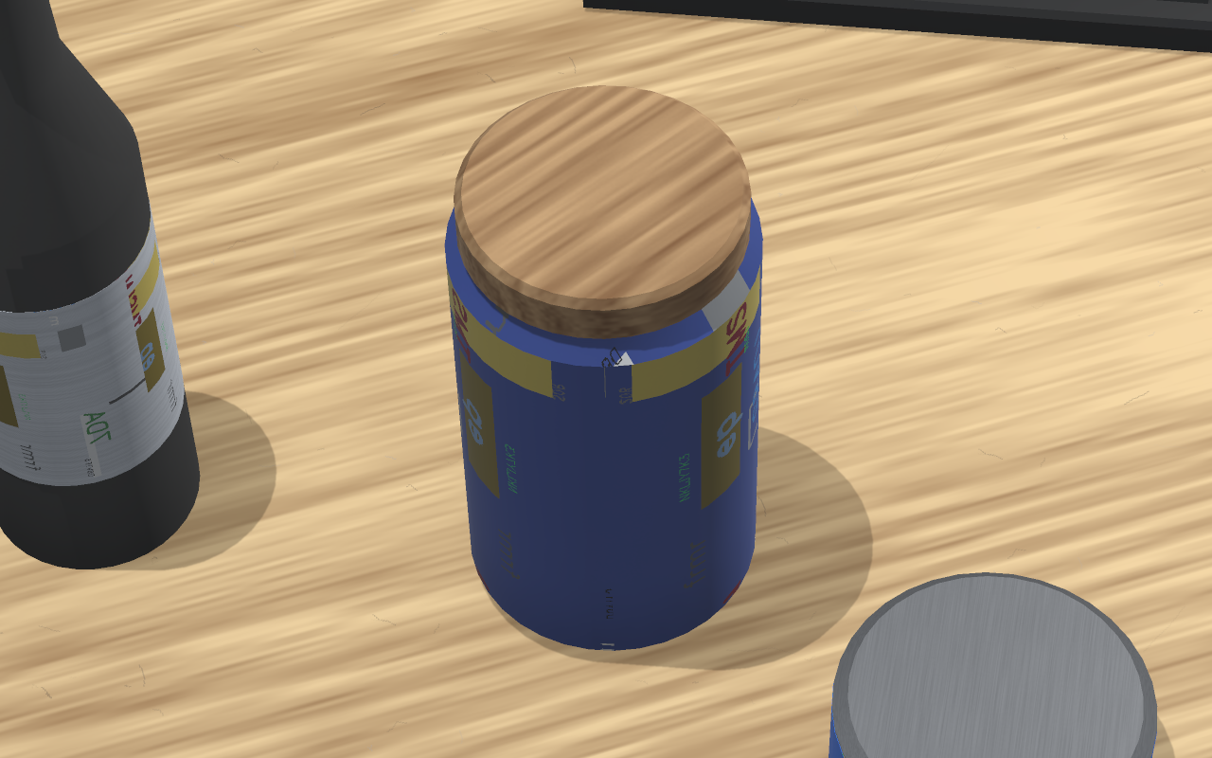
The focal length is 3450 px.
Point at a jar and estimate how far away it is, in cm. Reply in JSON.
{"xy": [607, 364], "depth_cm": 84.6}
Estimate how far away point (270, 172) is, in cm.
106.4
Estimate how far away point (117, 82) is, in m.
1.088
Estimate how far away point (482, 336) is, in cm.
85.9
